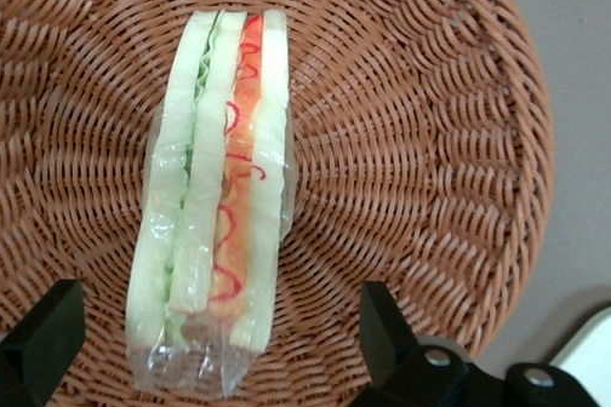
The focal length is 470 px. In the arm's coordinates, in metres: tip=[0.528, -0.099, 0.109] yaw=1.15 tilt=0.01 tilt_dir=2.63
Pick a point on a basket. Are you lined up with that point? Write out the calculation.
Basket: pixel (451, 145)
Spot straight below the gripper: (225, 288)
Offset right in the picture ≈ 0.115 m
Offset up in the picture ≈ 0.034 m
Picture right, in the arm's axes = (cos(yaw), sin(yaw)) = (cos(1.15), sin(1.15)) = (0.408, 0.913)
Picture up, in the arm's axes = (-sin(yaw), cos(yaw)) = (-0.913, 0.408)
Move = offset right × picture right + offset up × picture up = 0.115 × (0.408, 0.913) + 0.034 × (-0.913, 0.408) = (0.016, 0.119) m
Target = tip + move = (0.528, -0.099) + (0.016, 0.119) = (0.544, 0.020) m
Distance to move = √(0.016² + 0.119²) = 0.120 m
Lined up (within 0.02 m)? 0.120 ≥ 0.02, so no
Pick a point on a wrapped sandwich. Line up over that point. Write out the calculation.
Wrapped sandwich: pixel (215, 205)
Spot straight below the gripper: (225, 288)
Offset right in the picture ≈ -0.003 m
Offset up in the picture ≈ 0.029 m
Picture right, in the arm's axes = (cos(yaw), sin(yaw)) = (cos(1.15), sin(1.15)) = (0.408, 0.913)
Picture up, in the arm's axes = (-sin(yaw), cos(yaw)) = (-0.913, 0.408)
Move = offset right × picture right + offset up × picture up = -0.003 × (0.408, 0.913) + 0.029 × (-0.913, 0.408) = (-0.028, 0.009) m
Target = tip + move = (0.528, -0.099) + (-0.028, 0.009) = (0.500, -0.090) m
Distance to move = √((-0.028)² + 0.009²) = 0.029 m
Already lined up (within 0.02 m)? 0.029 ≥ 0.02, so no
